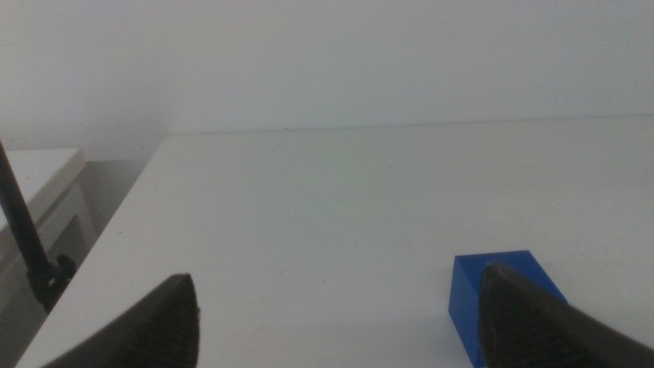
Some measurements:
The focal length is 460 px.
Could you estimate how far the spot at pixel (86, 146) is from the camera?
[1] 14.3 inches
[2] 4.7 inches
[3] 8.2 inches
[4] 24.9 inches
4
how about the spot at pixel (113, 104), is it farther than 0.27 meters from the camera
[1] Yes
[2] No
1
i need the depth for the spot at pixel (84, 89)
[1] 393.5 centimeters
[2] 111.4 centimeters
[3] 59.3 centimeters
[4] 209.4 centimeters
3
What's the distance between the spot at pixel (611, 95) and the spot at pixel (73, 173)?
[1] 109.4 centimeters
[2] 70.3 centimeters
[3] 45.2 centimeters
2
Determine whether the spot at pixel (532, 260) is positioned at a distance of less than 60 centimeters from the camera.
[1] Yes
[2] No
1
